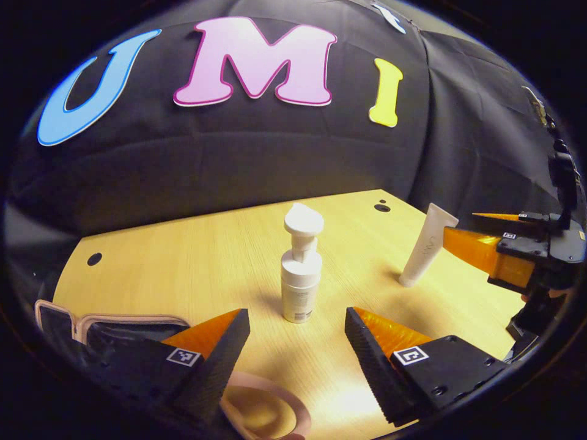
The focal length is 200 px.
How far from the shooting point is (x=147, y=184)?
1.123 ft

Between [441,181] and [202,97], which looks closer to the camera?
[202,97]

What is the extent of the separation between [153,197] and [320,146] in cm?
43.4

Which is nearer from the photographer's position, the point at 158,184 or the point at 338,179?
the point at 158,184

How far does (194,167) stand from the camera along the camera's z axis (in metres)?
0.373

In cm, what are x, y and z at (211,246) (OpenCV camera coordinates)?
(-18.0, 6.5, 39.8)

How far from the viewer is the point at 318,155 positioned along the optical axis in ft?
1.602

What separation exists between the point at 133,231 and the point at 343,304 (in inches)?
21.82

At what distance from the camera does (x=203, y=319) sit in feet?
0.810

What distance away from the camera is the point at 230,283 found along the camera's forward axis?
321mm

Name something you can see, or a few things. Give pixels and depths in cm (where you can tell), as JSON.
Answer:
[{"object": "table", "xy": [199, 256], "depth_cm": 36.7}, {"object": "suitcase", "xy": [113, 327]}, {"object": "white pump bottle", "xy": [301, 272]}, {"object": "pink looped handle", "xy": [273, 410]}, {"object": "white tube", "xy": [428, 244], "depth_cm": 26.0}]

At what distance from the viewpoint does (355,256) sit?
0.400 metres

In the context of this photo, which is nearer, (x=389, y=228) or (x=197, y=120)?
(x=197, y=120)

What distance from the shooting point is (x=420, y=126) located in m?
0.588

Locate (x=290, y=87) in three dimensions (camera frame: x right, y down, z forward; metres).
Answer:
(-0.009, -0.334, 0.339)

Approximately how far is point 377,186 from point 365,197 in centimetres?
8.1

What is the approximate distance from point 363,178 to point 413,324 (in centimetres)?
52.1

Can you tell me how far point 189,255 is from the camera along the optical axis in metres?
0.366
